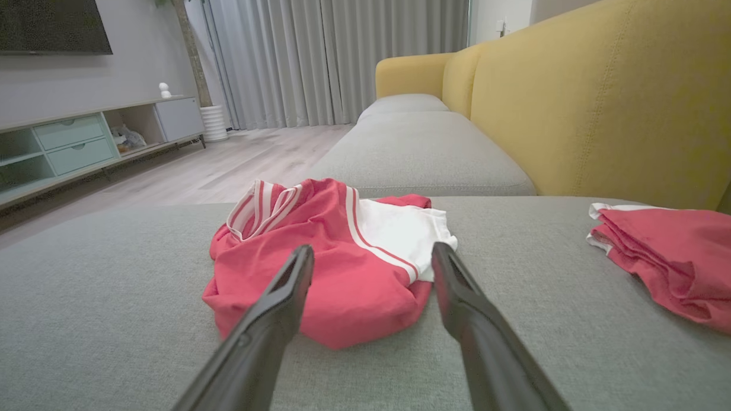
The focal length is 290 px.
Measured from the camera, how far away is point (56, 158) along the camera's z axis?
64.81 inches

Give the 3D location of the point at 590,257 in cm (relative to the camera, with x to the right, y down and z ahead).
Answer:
(22.3, 5.2, 27.9)

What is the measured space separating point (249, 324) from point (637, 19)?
672mm

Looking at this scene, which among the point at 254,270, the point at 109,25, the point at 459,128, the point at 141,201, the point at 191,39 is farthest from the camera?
the point at 191,39

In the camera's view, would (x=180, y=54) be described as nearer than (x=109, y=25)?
No

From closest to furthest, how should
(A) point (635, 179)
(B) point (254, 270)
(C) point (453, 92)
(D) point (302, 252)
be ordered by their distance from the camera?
(D) point (302, 252)
(B) point (254, 270)
(A) point (635, 179)
(C) point (453, 92)

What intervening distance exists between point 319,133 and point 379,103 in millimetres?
1189

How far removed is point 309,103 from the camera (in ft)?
12.087

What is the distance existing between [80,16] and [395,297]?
3.054 metres

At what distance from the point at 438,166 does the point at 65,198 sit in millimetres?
2433

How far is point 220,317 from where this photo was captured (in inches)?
8.44

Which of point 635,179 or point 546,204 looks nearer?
point 546,204

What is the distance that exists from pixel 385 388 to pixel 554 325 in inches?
5.34

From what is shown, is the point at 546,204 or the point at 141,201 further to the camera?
the point at 141,201

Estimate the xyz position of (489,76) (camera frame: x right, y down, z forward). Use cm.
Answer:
(48.3, -50.4, 116.6)

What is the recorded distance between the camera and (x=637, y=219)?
0.278 metres

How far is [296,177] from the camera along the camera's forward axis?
72.29 inches

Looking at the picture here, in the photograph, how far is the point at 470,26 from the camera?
2972mm

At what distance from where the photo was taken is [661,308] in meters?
0.215

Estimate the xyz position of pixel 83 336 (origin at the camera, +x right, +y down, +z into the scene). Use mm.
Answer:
(-242, 111, 234)

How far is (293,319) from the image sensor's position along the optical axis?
0.083 meters

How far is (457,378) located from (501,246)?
16.7 cm

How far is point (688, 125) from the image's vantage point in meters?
0.463
